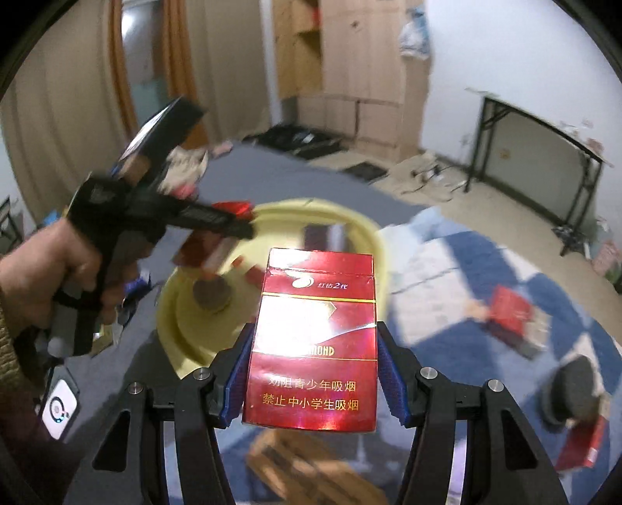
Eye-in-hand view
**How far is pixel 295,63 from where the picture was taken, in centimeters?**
148.8 centimeters.

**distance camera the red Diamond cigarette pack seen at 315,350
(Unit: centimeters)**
10.2 centimeters.

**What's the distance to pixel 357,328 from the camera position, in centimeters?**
10.7 centimeters.

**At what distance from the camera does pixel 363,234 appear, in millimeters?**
288 millimeters.

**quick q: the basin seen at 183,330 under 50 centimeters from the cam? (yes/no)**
Yes.

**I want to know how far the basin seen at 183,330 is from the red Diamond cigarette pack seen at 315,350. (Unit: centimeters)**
20.8 centimeters.

